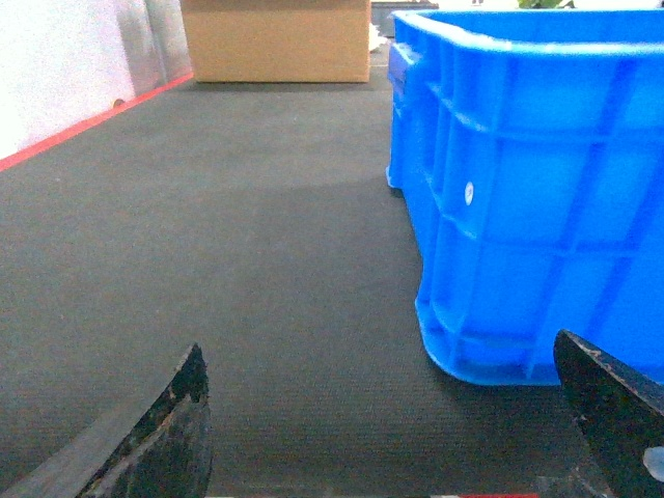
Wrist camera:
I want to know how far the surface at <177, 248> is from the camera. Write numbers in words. thirty-seven centimetres
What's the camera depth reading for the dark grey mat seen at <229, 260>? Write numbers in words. thirty-five centimetres
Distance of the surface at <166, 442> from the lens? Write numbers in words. seven centimetres
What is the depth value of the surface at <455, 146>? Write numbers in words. nineteen centimetres
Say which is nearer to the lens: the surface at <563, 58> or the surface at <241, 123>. the surface at <563, 58>
